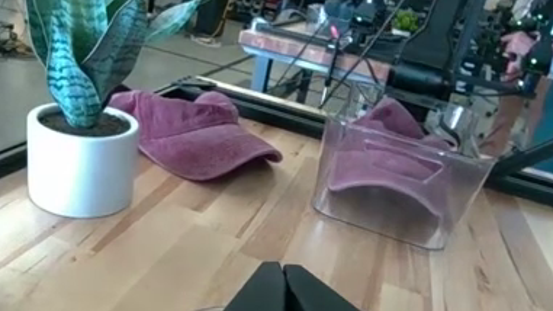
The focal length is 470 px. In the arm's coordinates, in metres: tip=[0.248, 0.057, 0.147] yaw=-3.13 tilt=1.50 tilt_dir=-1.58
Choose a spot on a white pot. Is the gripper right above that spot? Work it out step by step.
White pot: pixel (80, 166)
Going straight down, the gripper lands: below the image
Offset right in the image ≈ -0.136 m
Offset up in the image ≈ 0.284 m
Image right, in the arm's axes = (cos(yaw), sin(yaw)) = (cos(-3.13), sin(-3.13)) = (-1.000, -0.012)
Image up, in the arm's axes = (-sin(yaw), cos(yaw)) = (0.012, -1.000)
Move = offset right · image right + offset up · image up = -0.136 · (-1.000, -0.012) + 0.284 · (0.012, -1.000) = (0.139, -0.282) m
New position = tip + move = (0.248, 0.057) + (0.139, -0.282) = (0.387, -0.225) m
Length of the move = √(0.139² + (-0.282)²) = 0.314 m
Lined up (within 0.02 m)? 0.314 ≥ 0.02, so no
